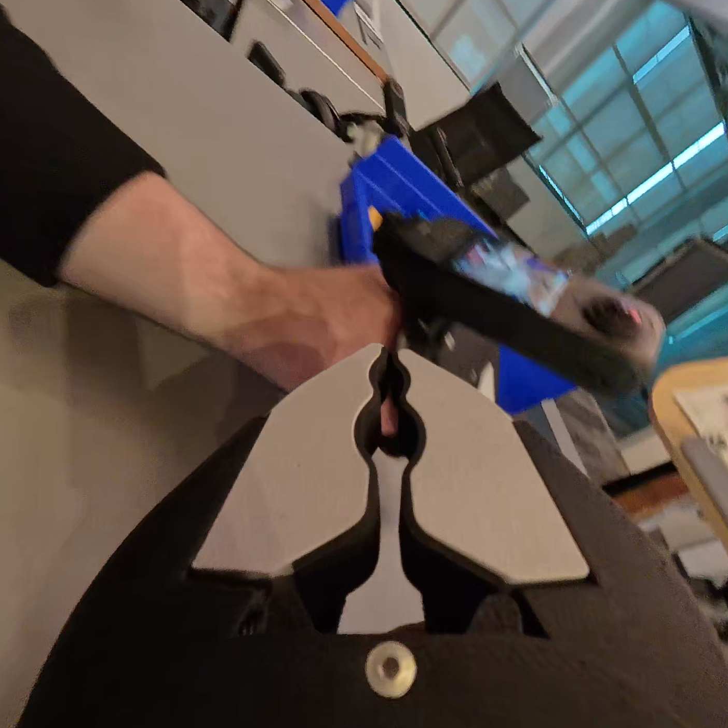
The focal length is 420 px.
How far back from the lens is the spot at (x=429, y=311)? Give it in feet. Digits only. Answer: 0.6
How far back from the lens is the spot at (x=610, y=10)? Give it in feet. Digits only. Answer: 13.6
How far from the camera would you say the spot at (x=381, y=54) is? Give it in feet. Digits only. Answer: 6.0
